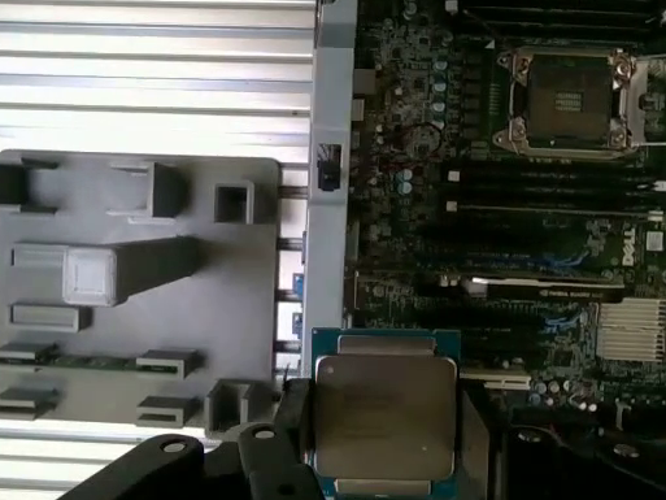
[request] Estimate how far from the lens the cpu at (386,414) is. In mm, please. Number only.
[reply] 157
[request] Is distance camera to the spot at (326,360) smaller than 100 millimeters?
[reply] no
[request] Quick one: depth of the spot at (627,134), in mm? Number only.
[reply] 350
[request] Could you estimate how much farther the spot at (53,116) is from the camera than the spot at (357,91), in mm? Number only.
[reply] 65
